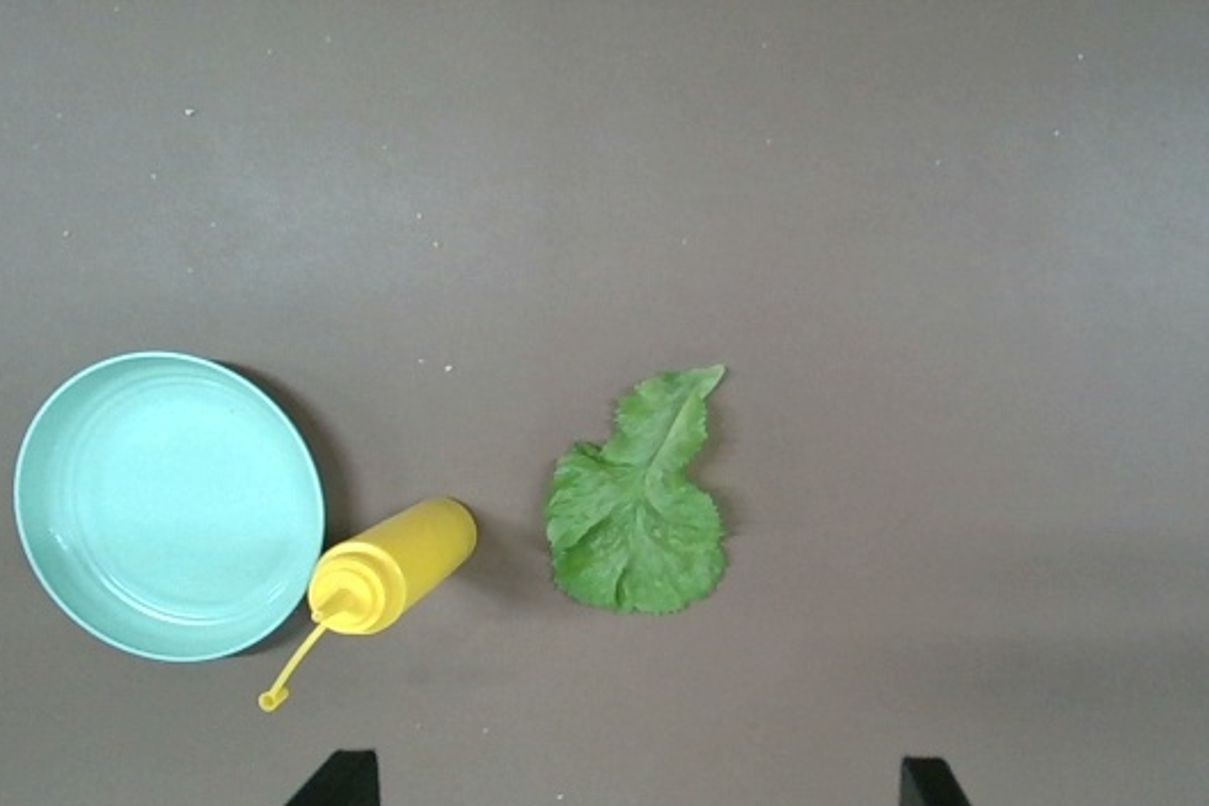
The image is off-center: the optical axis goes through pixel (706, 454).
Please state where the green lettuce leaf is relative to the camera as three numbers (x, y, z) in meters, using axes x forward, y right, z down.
0.559, -0.043, 0.049
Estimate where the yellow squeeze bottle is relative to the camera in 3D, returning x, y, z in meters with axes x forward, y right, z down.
0.426, -0.161, 0.059
